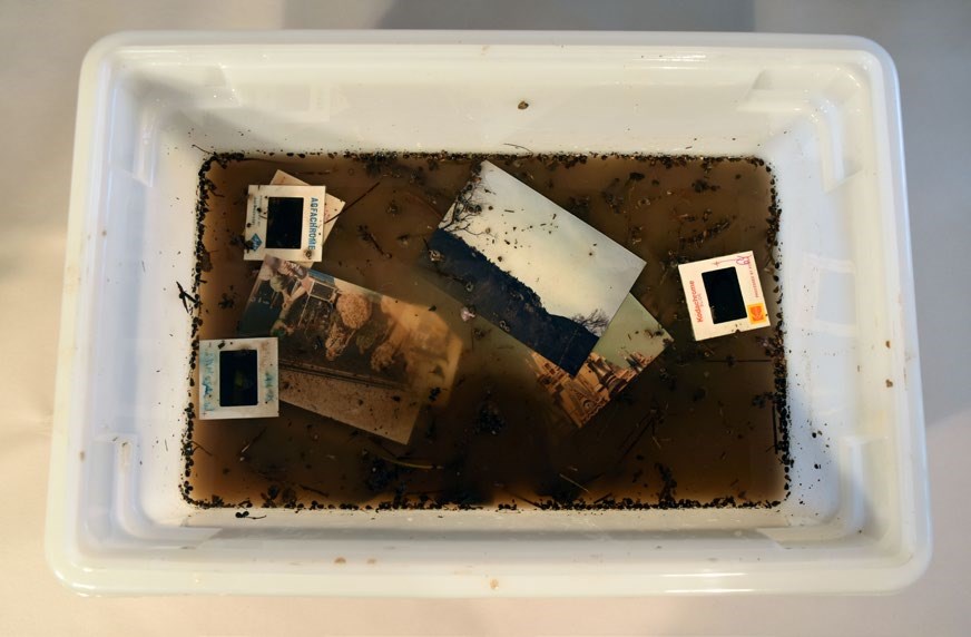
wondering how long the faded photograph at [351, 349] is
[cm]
14.5 centimeters
